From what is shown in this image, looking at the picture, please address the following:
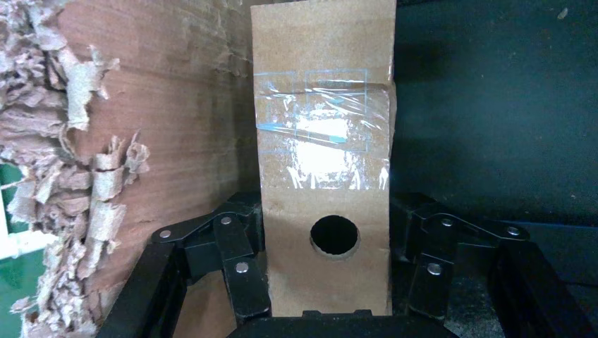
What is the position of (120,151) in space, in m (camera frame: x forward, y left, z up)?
(0.099, 0.058, 0.007)

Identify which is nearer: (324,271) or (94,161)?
(94,161)

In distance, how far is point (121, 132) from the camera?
0.100 m

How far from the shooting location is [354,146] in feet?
0.401

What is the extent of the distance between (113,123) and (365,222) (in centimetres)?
9.8

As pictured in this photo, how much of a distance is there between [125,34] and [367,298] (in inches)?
5.29

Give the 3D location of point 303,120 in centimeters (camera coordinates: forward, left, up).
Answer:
(12.5, -0.2, 2.1)

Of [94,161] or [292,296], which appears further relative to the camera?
[292,296]

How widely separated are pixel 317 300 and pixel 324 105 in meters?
0.083

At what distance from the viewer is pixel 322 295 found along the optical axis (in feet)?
0.438

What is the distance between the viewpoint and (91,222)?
9.3 centimetres

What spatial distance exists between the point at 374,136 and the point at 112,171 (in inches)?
3.65

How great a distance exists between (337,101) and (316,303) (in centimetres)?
8.7

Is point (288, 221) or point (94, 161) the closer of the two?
point (94, 161)

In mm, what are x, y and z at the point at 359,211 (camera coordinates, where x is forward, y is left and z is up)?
(126, -25, -16)

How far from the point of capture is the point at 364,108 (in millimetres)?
119

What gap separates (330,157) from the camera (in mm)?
125

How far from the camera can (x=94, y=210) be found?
93mm

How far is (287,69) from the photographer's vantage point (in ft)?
0.403

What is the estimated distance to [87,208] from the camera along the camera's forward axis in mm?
93

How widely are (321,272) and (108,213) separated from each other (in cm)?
8.4
